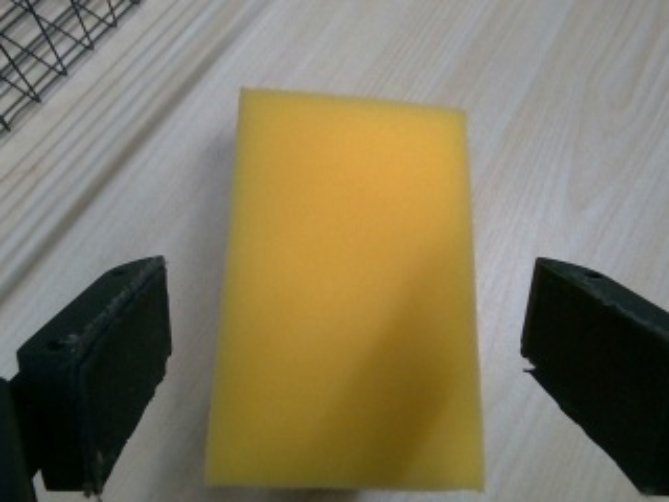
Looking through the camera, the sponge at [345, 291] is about 4.8 inches away.
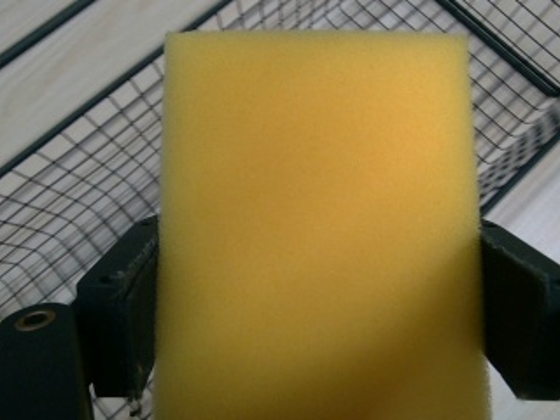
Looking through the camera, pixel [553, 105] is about 9.5 inches away.
